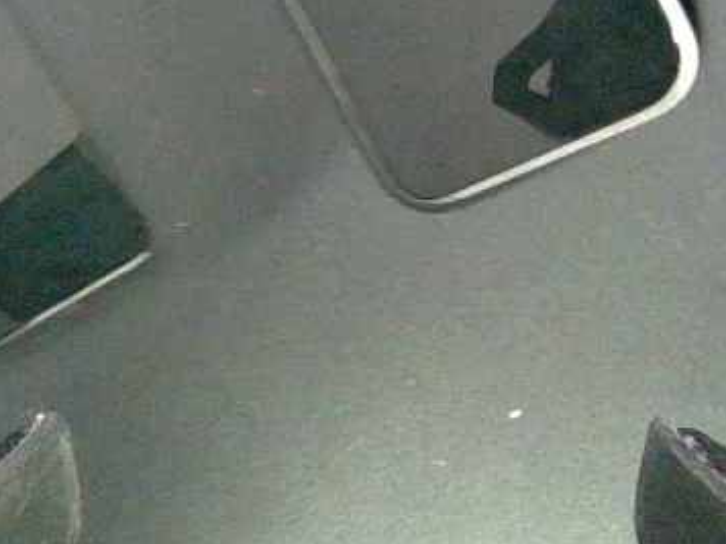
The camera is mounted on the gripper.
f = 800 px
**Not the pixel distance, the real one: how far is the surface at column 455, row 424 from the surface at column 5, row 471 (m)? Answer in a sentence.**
The distance of the surface at column 455, row 424 from the surface at column 5, row 471 is about 0.185 meters.

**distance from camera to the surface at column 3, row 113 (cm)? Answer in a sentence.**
The distance from the camera to the surface at column 3, row 113 is 25.6 centimeters.

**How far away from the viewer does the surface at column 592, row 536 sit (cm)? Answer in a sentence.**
The camera sees the surface at column 592, row 536 at a depth of 24.7 centimeters.

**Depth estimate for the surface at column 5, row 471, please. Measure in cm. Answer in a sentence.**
Relative to the camera, the surface at column 5, row 471 sits at a depth of 8.1 centimeters.

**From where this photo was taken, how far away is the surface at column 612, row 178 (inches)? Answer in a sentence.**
The distance between the lens and the surface at column 612, row 178 is 11.8 inches.

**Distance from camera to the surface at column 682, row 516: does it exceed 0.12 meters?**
no

